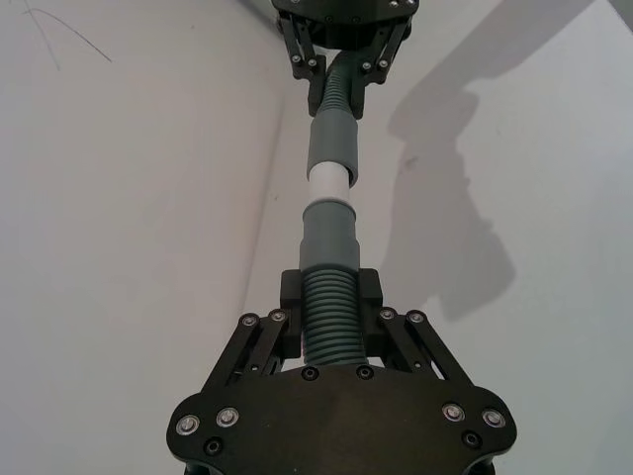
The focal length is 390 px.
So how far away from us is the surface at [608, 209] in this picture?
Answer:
About 9.8 inches from the camera.
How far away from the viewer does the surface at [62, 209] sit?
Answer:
It's about 17.1 inches away.
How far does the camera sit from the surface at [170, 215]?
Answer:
21.7 inches.
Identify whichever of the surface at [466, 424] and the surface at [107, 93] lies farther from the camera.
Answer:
The surface at [107, 93] lies farther out.
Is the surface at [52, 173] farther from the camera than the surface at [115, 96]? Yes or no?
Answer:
no
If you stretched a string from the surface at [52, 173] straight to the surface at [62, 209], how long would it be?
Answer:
Estimated: 2.0 inches.
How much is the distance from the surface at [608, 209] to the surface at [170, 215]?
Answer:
19.6 inches or so.
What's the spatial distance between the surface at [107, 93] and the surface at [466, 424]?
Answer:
Roughly 24.1 inches.
